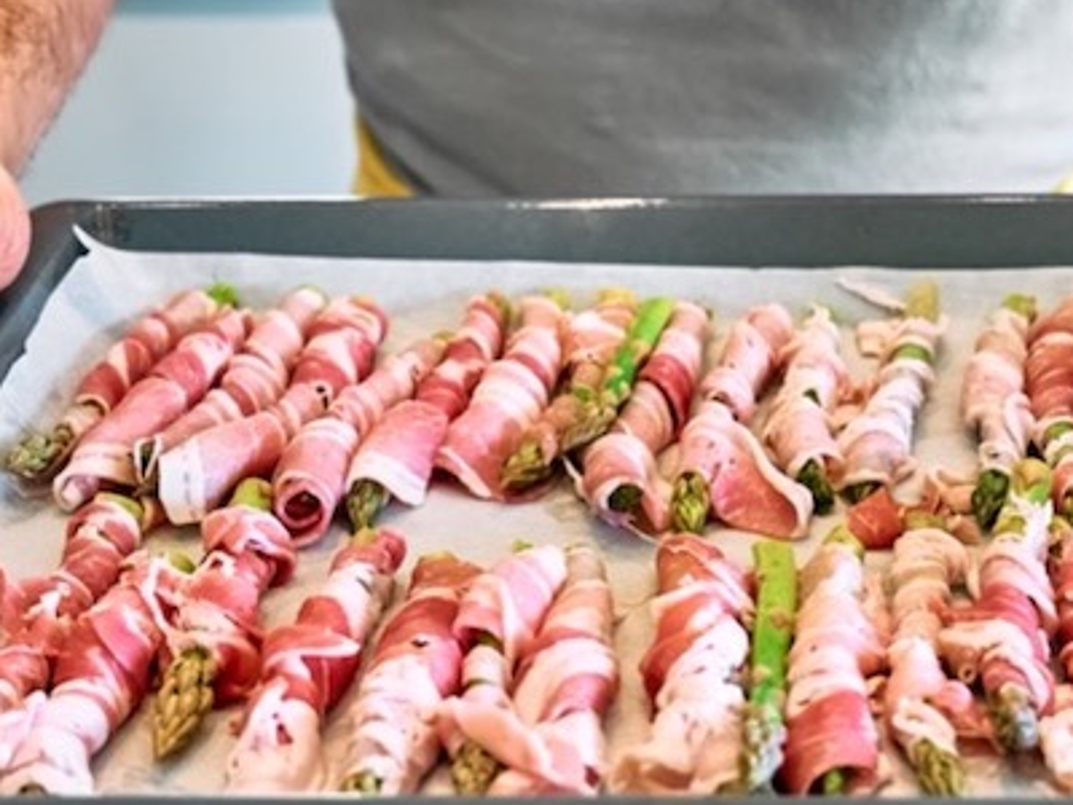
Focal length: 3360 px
What is the distance between the camera and the bacon-wrapped asparagus at (x=38, y=623) (m)? Number only.
=> 0.840
Estimate the distance that separates the asparagus spear at (x=194, y=664) and the bacon-wrapped asparagus at (x=38, y=623). (in m) Number only.
=> 0.044
